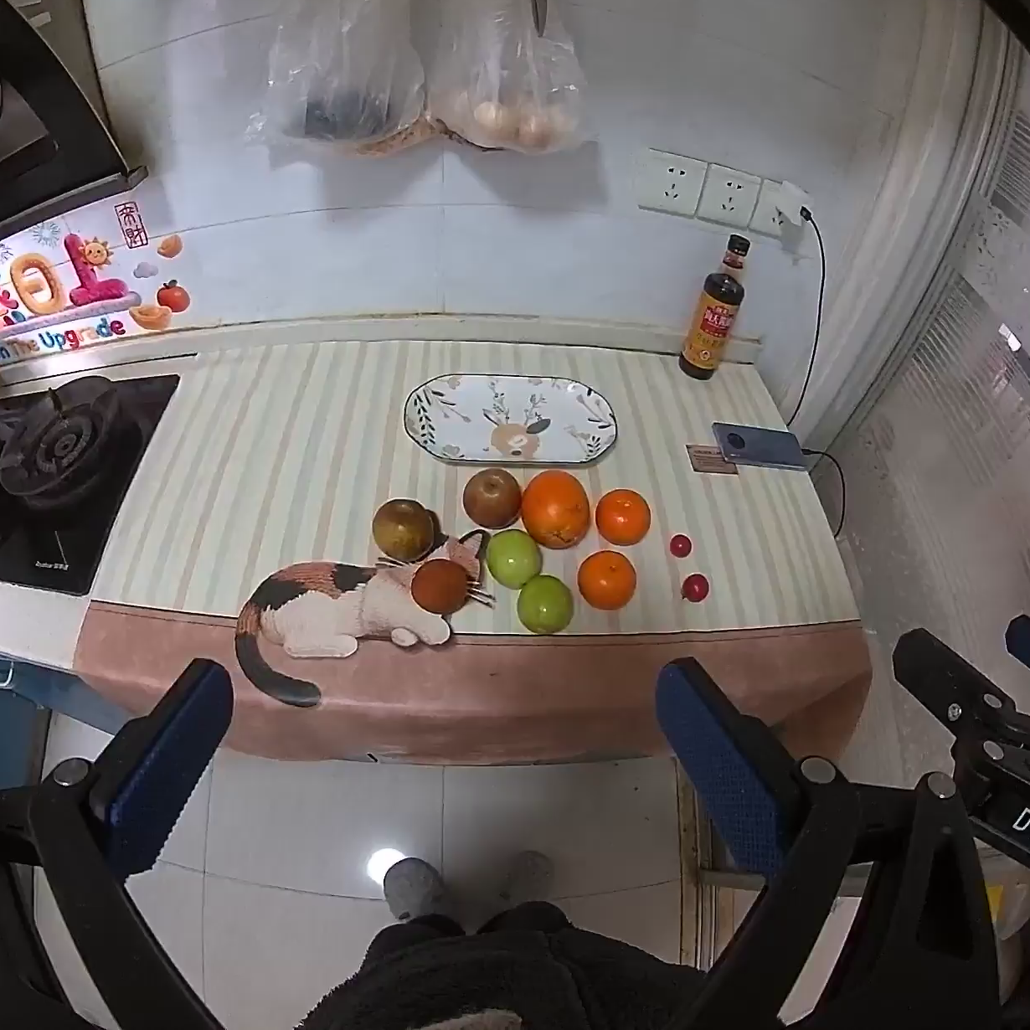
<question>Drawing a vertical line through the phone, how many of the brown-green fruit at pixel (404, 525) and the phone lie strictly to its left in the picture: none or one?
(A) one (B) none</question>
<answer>A</answer>
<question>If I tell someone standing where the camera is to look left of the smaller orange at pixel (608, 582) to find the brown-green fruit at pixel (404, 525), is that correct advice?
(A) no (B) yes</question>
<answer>B</answer>
